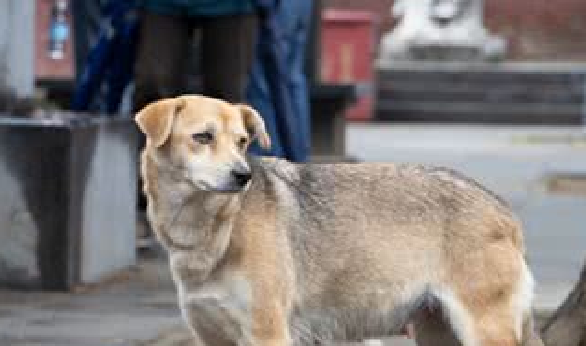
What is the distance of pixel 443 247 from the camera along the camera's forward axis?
10.4 m

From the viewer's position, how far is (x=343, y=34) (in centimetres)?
4460

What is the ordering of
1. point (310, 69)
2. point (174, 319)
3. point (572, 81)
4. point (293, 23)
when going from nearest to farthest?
point (174, 319), point (293, 23), point (310, 69), point (572, 81)

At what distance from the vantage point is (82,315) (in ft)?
49.5

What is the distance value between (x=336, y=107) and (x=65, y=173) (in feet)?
35.9

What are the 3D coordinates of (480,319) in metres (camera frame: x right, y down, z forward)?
(0.50, 0.39, 10.22)

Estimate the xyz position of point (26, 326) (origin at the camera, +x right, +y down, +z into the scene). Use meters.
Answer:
(-1.02, 0.59, 14.55)

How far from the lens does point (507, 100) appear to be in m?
46.7

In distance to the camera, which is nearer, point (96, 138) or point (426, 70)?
point (96, 138)

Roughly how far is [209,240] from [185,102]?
1.20ft

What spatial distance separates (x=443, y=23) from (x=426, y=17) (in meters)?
0.24

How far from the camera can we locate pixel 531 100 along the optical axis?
153 ft

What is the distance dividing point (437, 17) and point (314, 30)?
24.6 metres

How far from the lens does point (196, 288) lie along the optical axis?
9911 millimetres

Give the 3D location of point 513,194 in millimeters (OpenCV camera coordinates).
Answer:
(1466, 141, 25283)

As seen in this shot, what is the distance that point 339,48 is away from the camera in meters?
44.7

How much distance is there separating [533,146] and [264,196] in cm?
2621

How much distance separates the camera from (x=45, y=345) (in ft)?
45.4

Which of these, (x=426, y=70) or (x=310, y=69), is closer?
(x=310, y=69)

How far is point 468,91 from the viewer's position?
1852 inches

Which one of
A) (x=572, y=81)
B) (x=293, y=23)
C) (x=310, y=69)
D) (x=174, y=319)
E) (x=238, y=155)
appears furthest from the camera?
(x=572, y=81)

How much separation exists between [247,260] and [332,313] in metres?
0.54

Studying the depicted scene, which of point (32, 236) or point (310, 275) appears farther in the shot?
point (32, 236)
